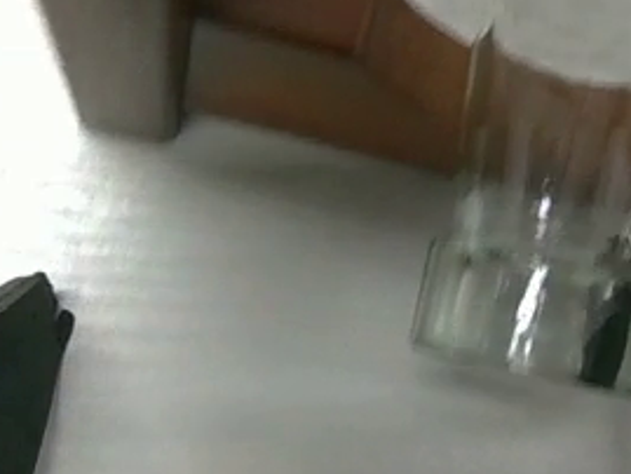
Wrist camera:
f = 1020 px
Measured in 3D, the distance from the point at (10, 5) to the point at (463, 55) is 7 centimeters.
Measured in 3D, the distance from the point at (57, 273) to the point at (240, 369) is 3 centimeters.
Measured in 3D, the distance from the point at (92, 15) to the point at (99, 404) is 7 centimeters.
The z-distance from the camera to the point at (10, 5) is 16 centimeters.
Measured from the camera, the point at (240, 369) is 16 centimeters away.
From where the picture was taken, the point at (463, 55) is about 14 centimeters away.
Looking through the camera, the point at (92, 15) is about 11 centimeters away.
